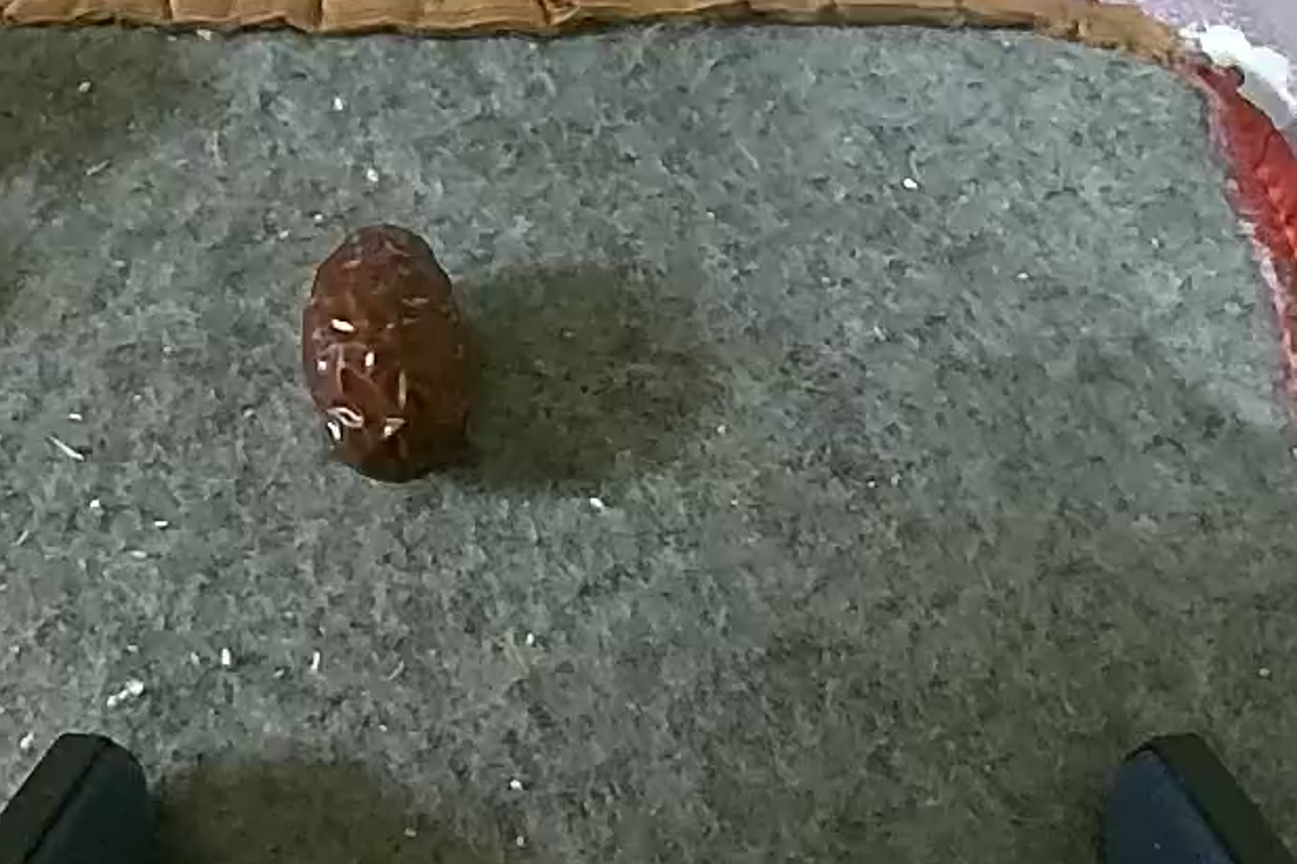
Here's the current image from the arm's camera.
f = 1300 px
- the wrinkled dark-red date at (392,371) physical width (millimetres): 17
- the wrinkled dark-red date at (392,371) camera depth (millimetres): 126
